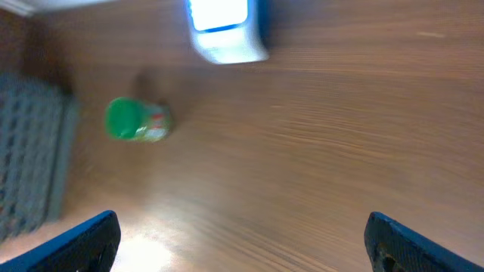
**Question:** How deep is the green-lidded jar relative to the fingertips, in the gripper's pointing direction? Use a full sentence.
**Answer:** The remaining forward travel before the fingers are even with the green-lidded jar is 28.7cm.

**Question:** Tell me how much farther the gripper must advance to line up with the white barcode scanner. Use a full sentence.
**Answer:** Along where the gripper points, the separation between its tips and the white barcode scanner is 29.2cm.

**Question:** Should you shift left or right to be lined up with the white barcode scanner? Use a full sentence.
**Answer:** To bring the tool in line with the white barcode scanner, nudge it left.

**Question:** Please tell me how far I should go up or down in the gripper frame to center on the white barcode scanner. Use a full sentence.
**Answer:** In the wrist camera image, the vertical offset of the white barcode scanner from the gripper's pointing line is 7.6cm up.

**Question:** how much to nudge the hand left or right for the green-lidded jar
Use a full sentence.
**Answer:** In the left-right direction, the green-lidded jar is displaced from the claw by 16.1cm left.

